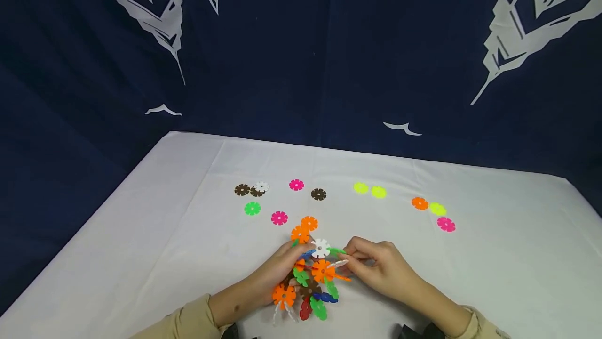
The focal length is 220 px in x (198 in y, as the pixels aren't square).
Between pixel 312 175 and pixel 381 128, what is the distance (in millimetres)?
193

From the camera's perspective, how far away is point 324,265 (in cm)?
31.4

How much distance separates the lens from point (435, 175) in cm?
52.4

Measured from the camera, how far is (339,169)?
0.534m

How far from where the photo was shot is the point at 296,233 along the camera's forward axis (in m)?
0.354

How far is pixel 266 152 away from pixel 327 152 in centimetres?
15.5

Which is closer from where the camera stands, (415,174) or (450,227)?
(450,227)

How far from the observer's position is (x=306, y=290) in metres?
0.310

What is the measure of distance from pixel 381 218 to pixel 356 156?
0.622 ft

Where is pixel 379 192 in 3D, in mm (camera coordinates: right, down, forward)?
(185, 55, 491)

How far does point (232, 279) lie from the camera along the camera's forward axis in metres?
0.360

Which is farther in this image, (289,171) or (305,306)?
(289,171)

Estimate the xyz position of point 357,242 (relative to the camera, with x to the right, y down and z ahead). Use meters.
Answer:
(0.086, 0.111, 0.308)

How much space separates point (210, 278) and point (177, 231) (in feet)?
0.394

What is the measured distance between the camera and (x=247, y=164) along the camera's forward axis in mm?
535

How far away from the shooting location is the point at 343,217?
1.461 feet

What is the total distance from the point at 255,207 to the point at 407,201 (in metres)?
0.318

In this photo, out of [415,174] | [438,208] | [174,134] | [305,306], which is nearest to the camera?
[305,306]

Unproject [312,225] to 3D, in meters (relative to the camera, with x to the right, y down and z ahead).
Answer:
(0.034, 0.118, 0.432)

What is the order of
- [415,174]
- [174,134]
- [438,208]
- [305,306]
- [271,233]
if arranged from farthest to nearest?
[174,134] > [415,174] > [438,208] > [271,233] > [305,306]

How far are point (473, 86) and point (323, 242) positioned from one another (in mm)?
401

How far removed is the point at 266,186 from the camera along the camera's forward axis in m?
0.490
